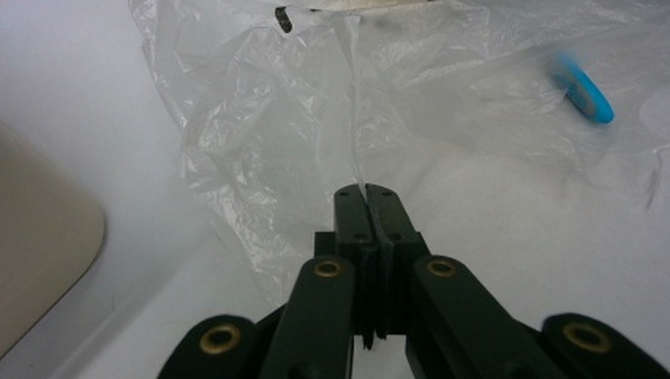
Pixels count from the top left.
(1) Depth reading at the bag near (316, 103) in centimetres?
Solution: 18.9
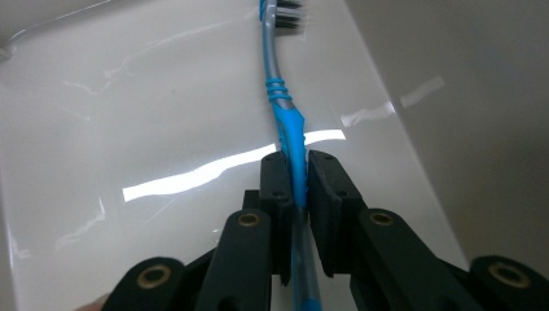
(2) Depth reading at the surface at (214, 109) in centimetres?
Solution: 12.4
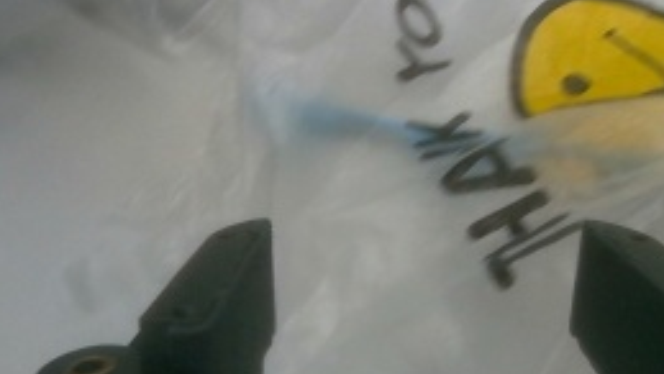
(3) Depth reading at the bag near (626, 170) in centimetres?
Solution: 21.6
